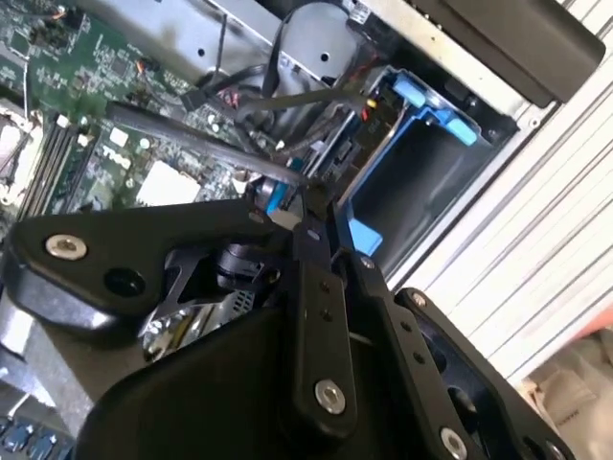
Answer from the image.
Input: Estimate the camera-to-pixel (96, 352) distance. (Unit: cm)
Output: Approximately 6.5 cm.
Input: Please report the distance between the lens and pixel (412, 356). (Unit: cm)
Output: Approximately 8.1 cm.
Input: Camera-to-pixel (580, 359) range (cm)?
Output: Approximately 61.4 cm.
